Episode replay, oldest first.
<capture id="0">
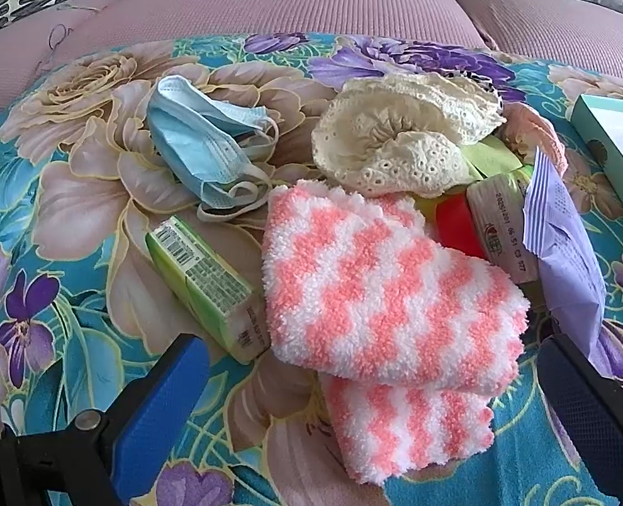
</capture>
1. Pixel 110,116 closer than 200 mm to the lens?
No
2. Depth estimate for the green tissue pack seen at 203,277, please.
158 mm
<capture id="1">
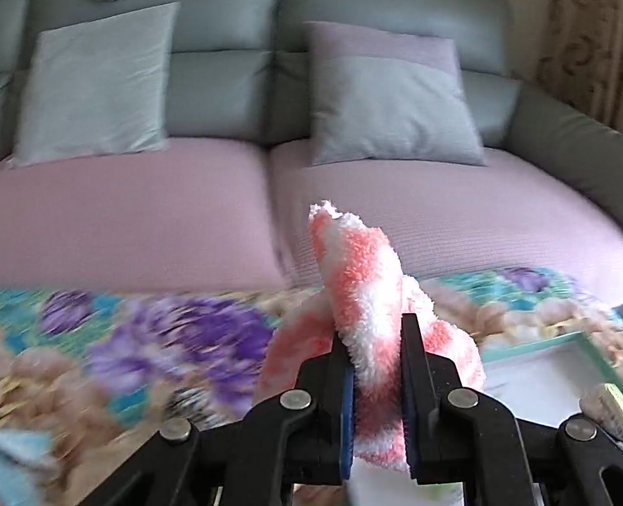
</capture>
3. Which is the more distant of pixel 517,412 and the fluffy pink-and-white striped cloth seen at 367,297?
Pixel 517,412
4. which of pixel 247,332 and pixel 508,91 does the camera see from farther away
Pixel 508,91
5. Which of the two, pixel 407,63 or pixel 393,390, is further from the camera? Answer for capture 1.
Pixel 407,63
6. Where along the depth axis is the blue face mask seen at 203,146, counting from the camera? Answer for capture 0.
234 mm
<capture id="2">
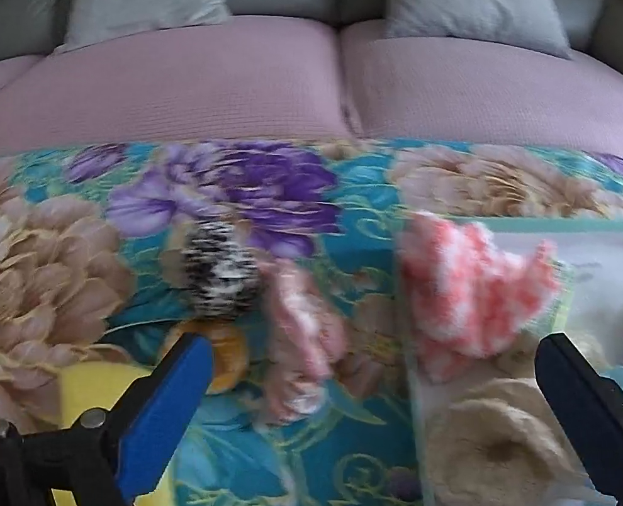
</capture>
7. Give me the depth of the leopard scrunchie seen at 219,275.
196 mm
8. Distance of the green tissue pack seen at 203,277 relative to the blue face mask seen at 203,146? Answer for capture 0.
111 mm
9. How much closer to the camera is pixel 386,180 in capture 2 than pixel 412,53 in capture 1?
497 mm
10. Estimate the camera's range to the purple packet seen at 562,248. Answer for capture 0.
126 mm
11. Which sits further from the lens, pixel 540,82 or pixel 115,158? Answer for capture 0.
Pixel 540,82
